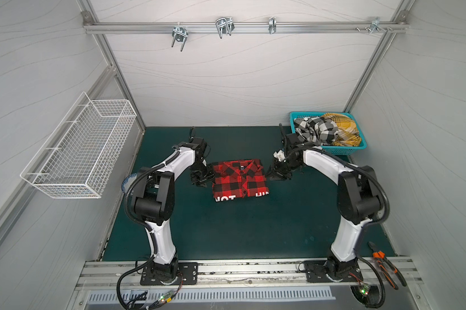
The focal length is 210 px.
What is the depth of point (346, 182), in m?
0.51
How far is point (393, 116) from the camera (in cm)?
87.3
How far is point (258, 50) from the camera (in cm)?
91.3
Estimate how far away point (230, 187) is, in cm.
94.5
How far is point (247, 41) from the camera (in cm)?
89.2
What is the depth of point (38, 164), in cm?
58.4
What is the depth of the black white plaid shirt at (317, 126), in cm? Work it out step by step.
Opposite edges: (311, 135), (323, 117)
Actual size ≈ 11.8 cm
Apparent size = √((323 - 311)² + (135 - 117)²) = 22 px
Depth = focal length × actual size / apparent size = 210 × 11.8 / 22 = 112.6 cm
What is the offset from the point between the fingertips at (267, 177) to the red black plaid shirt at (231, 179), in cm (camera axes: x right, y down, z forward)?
-16.4, 1.3, 2.3
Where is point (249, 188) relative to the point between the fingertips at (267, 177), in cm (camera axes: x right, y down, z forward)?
-8.4, 4.9, -0.2
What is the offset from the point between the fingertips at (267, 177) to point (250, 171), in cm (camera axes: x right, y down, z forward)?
-7.4, -2.1, 6.9
